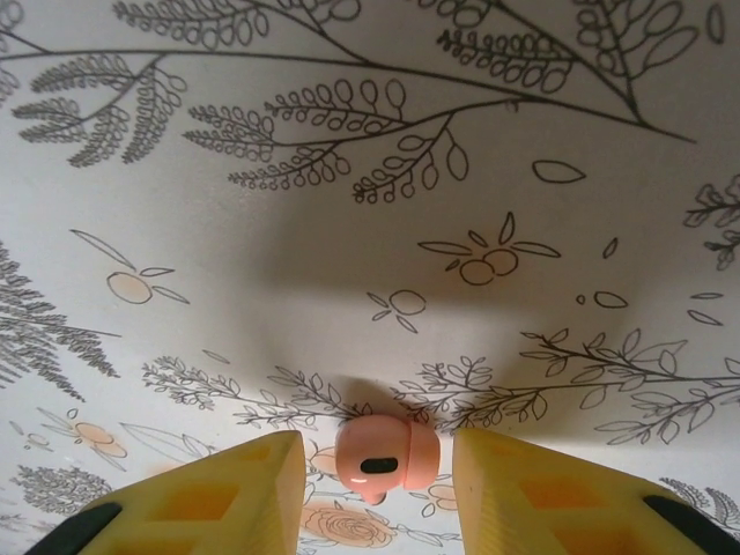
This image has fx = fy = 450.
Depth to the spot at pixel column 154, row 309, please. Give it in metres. 0.087 meters.
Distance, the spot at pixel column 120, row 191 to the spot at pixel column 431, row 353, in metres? 0.058 meters.
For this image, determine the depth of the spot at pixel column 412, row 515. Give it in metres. 0.124 meters.
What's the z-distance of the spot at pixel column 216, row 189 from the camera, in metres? 0.067 meters.
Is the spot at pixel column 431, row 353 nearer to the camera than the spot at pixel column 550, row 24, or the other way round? The spot at pixel column 550, row 24.
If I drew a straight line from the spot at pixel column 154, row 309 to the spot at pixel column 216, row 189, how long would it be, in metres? 0.034 meters.
